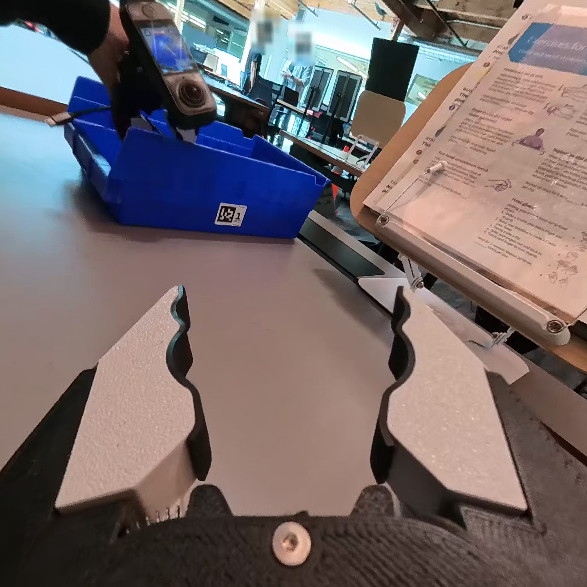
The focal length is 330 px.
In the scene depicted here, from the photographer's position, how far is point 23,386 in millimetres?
174

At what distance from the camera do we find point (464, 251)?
1.096 ft

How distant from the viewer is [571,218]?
0.315 metres

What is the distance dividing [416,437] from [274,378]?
19.2cm

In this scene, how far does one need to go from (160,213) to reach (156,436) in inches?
14.06

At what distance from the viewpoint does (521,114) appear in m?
0.364

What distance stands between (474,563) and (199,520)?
41 millimetres

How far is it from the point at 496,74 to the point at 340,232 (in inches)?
13.60

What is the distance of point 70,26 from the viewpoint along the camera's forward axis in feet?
1.008

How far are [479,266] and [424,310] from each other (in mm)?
258

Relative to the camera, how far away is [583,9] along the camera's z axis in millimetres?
375

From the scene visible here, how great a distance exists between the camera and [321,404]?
246 mm

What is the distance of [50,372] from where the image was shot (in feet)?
0.611

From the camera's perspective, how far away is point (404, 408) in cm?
7.5

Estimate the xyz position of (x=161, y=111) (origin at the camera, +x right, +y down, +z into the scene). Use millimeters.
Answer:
(-192, -259, 493)

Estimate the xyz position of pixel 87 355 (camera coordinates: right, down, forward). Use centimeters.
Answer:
(-13.1, 4.0, 20.5)

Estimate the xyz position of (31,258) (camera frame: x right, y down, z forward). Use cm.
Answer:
(-21.0, -2.6, 26.4)

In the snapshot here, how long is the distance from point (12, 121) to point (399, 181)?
569 millimetres
